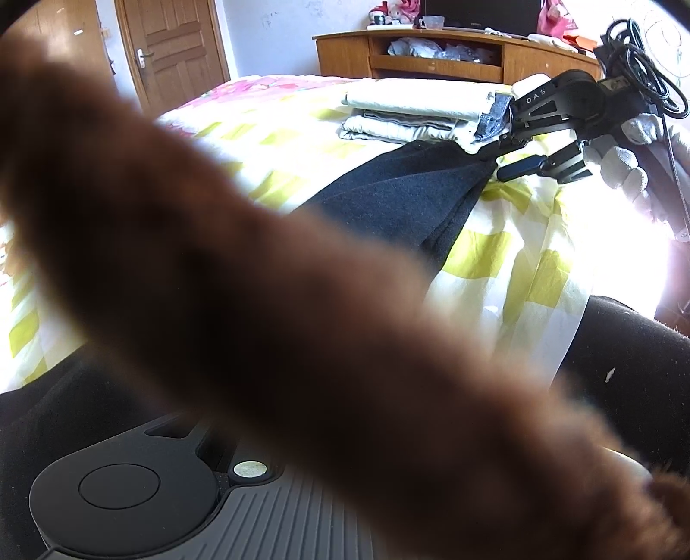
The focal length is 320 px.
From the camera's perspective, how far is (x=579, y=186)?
0.925 ft

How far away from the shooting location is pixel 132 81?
1761 mm

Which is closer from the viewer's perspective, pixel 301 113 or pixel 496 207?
pixel 496 207

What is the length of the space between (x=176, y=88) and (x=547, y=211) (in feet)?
10.105

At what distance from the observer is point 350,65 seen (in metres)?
1.289

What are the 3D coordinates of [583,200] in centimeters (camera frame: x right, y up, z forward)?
(24.8, 10.0, 26.0)

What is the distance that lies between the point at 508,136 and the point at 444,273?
0.527 ft

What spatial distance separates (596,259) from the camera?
0.644 ft

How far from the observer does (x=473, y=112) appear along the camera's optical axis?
33.1cm

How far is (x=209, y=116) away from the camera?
2.022 feet

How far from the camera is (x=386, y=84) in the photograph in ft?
1.270

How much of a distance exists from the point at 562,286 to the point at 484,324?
6.4cm

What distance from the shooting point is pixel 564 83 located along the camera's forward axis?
0.166 m

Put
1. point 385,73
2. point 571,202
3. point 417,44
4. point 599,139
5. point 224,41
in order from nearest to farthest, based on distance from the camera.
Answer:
point 599,139
point 571,202
point 417,44
point 385,73
point 224,41

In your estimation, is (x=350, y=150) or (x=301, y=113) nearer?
(x=350, y=150)

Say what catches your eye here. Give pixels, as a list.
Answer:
- blurred brown furry sleeve [268, 310]

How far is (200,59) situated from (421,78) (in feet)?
7.575

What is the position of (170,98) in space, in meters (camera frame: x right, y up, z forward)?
(-1.560, 1.742, 2.119)
